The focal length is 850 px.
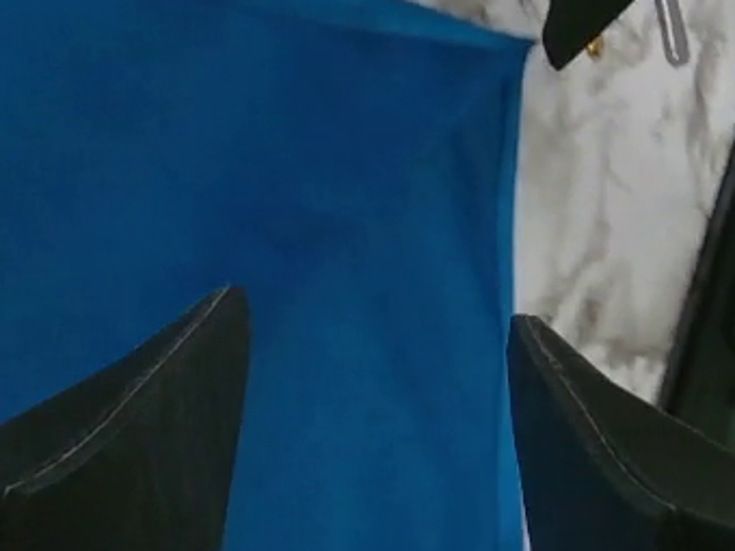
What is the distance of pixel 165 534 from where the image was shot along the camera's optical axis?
10.8 cm

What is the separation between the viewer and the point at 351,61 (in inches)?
12.24

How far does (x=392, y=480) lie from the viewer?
30.5cm

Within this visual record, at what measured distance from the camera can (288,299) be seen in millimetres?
284

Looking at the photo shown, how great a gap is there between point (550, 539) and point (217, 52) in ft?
0.70

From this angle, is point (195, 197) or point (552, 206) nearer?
point (195, 197)

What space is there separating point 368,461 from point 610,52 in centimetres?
25.1

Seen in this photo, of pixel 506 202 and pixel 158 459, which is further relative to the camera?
pixel 506 202

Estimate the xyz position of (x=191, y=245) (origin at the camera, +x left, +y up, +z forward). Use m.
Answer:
(0.054, 0.010, 0.264)

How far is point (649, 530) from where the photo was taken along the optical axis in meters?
0.06

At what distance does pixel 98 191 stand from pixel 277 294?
0.07 metres

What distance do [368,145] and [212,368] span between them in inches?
7.59

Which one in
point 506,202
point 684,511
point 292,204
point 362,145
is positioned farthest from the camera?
point 506,202

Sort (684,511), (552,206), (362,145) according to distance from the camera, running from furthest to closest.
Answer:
(552,206), (362,145), (684,511)

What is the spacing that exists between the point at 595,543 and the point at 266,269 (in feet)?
0.69

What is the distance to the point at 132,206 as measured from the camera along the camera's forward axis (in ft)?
0.83

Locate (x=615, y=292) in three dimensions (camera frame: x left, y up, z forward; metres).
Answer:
(-0.120, -0.008, 0.405)

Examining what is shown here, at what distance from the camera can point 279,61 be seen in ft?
0.96

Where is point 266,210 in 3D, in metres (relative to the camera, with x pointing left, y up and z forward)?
(0.033, 0.022, 0.283)

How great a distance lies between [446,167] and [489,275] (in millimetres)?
48

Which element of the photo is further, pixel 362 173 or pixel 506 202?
pixel 506 202

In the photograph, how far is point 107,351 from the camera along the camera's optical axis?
0.24 metres

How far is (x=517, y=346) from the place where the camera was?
128 mm
